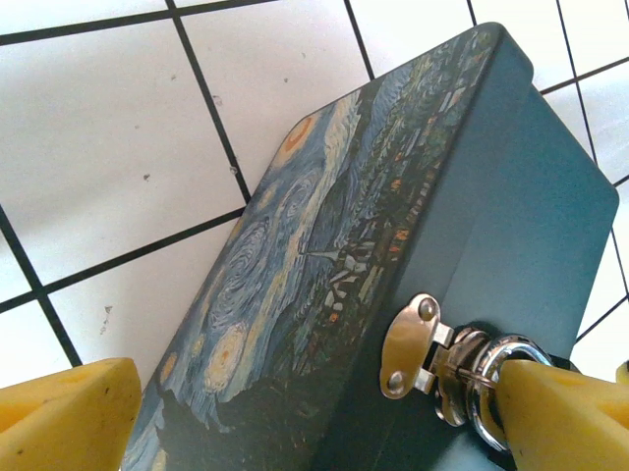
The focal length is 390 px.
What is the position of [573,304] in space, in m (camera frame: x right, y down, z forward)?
(0.076, 0.019, 0.112)

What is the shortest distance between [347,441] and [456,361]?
0.030 meters

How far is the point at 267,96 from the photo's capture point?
8.01 inches

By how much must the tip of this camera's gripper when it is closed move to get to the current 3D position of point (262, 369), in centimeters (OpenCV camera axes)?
(-1.4, 0.0, 0.6)

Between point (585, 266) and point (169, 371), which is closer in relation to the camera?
point (585, 266)

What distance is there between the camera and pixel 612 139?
0.342 m

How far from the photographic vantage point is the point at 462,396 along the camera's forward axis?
0.084 metres

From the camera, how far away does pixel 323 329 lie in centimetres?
8.9

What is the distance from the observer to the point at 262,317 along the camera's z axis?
0.116m

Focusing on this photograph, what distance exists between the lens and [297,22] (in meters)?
0.210

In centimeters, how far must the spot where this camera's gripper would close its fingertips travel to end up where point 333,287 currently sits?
2.2

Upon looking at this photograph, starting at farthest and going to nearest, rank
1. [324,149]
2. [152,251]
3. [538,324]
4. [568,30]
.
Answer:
[568,30], [152,251], [324,149], [538,324]

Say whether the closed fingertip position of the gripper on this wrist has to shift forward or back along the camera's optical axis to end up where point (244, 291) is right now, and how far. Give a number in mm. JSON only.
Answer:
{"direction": "forward", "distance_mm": 44}

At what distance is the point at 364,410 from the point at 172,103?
0.539 feet

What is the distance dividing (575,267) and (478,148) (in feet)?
0.175

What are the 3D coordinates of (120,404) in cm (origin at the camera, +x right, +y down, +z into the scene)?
(-4.3, 3.7, 8.6)

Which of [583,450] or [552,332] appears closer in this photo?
[583,450]

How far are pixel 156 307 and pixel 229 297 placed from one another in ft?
0.179

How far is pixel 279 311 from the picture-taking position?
0.358ft

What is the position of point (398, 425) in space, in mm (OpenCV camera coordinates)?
(18, 39, 80)

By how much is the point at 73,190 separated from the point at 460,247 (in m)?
0.159

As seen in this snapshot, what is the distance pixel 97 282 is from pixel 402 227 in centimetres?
14.4

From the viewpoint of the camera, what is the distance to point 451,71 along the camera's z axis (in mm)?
105

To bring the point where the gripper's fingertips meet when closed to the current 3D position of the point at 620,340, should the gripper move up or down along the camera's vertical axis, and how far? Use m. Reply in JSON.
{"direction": "down", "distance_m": 0.058}

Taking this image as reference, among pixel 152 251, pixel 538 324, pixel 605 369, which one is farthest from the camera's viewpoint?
pixel 605 369

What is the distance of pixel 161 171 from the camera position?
18.2cm

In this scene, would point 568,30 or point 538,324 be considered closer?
point 538,324
